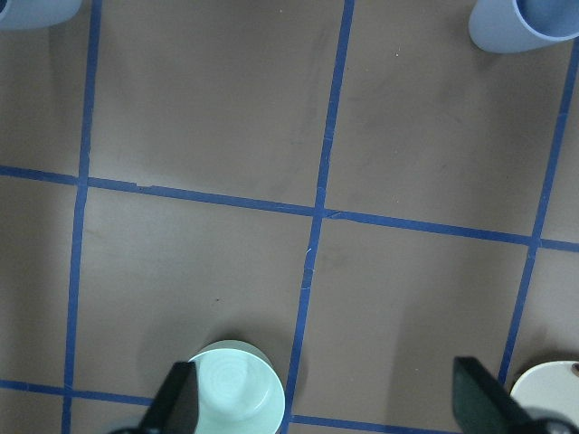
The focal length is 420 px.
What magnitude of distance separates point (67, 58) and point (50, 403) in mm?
372

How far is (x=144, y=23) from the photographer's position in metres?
0.404

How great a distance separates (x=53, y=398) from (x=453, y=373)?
0.475 meters

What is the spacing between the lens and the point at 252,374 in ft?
1.518

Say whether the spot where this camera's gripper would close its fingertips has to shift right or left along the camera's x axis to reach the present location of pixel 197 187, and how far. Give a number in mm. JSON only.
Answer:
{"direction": "left", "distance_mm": 108}

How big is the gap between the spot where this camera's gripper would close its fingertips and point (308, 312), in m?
0.299

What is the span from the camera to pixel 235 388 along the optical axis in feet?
1.533

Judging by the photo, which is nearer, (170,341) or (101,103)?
(101,103)

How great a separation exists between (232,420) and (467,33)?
0.475 meters

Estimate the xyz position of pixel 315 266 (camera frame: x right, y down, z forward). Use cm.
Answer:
(2.5, 5.2, 44.7)

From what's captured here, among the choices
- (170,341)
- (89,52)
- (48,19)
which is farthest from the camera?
(170,341)

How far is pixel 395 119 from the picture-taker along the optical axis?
1.390 feet

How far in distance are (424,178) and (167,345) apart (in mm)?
327

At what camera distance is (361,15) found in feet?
1.335

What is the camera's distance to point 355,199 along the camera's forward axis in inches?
17.18

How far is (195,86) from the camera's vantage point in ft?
1.360

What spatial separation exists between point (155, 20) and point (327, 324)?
354 millimetres

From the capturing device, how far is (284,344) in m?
0.462

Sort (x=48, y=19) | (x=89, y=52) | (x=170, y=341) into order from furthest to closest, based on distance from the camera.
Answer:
(x=170, y=341), (x=89, y=52), (x=48, y=19)

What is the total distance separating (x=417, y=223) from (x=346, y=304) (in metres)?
0.115

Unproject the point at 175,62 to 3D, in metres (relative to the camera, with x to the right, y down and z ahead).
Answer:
(-0.113, -0.151, 0.411)

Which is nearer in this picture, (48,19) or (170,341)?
(48,19)

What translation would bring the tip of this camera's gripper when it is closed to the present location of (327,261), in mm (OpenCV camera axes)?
(27, -10, 287)

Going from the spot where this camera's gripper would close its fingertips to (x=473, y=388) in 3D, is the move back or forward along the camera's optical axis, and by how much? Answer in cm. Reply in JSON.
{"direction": "back", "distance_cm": 3.2}

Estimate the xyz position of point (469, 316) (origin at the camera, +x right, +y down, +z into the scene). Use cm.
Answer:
(19.6, 10.9, 46.1)

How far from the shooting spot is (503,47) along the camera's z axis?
373mm
